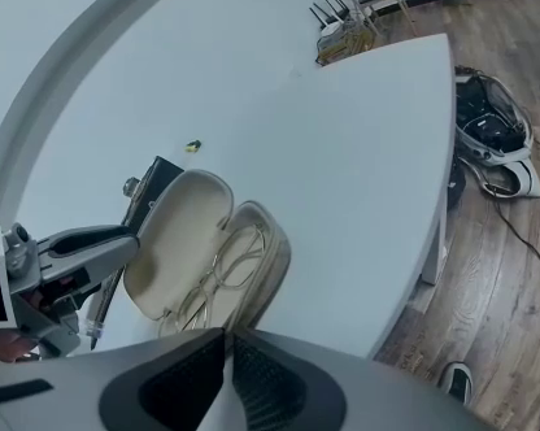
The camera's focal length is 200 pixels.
Measured in 3D, the distance from the point at (271, 121) to the point at (314, 264) is twenty centimetres.
The depth gap between the point at (271, 121) and the farther point at (162, 153) is sixty centimetres.
The point at (314, 264) has a depth from the camera of twelve centimetres.
As the crow flies, the point at (230, 172) to the point at (347, 107) is seventeen centimetres.
